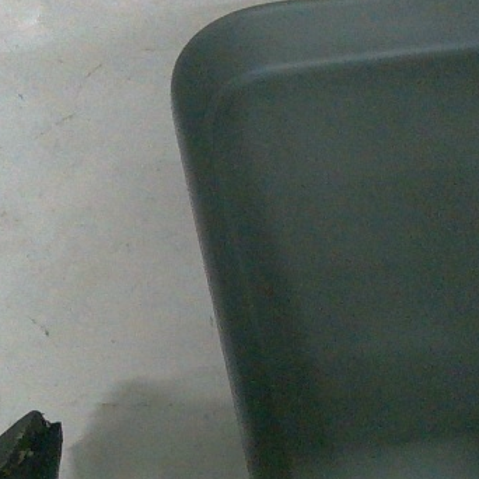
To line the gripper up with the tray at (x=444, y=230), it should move 42 mm right and 17 mm up.
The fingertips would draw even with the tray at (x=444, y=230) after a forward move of 44 mm.
